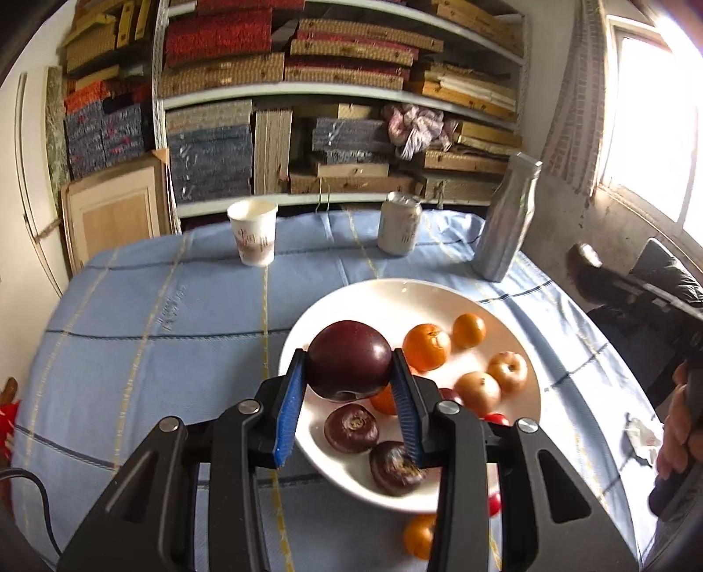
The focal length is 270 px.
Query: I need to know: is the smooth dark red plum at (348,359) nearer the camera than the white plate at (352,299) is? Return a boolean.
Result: true
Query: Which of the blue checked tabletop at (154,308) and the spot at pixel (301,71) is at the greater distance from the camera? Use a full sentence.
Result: Comparing the blue checked tabletop at (154,308) with the spot at pixel (301,71), the object at greater depth is the spot at pixel (301,71).
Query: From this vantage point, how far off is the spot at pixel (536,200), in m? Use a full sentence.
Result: The spot at pixel (536,200) lies at roughly 1.263m from the camera.
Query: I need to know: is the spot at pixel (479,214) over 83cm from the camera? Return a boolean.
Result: true
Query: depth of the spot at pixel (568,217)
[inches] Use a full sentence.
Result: The distance from the camera to the spot at pixel (568,217) is 42.6in.
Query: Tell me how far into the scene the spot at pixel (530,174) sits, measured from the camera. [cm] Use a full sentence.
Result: In camera coordinates, the spot at pixel (530,174) has a depth of 30.1cm.
